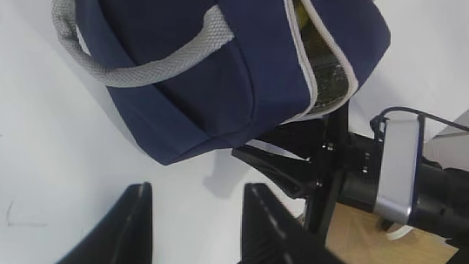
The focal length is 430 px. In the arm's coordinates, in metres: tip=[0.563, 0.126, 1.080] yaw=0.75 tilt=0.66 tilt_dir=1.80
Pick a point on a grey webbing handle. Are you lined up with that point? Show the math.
Grey webbing handle: at (217, 33)
Spot straight below the gripper: (76, 198)
Offset right in the picture ≈ 0.042 m
Offset up in the picture ≈ 0.089 m
Picture right, in the arm's axes = (cos(yaw), sin(yaw)) = (cos(0.75), sin(0.75)) = (0.732, 0.682)
Picture up, in the arm's axes = (-sin(yaw), cos(yaw)) = (-0.682, 0.732)
Move = offset right · picture right + offset up · picture up = 0.042 · (0.732, 0.682) + 0.089 · (-0.682, 0.732) = (-0.030, 0.094) m
Goal = tip + move = (0.563, 0.126) + (-0.030, 0.094) = (0.533, 0.220) m
Distance to move = √((-0.030)² + 0.094²) = 0.099 m
Lined up (within 0.02 m)? 0.099 ≥ 0.02, so no
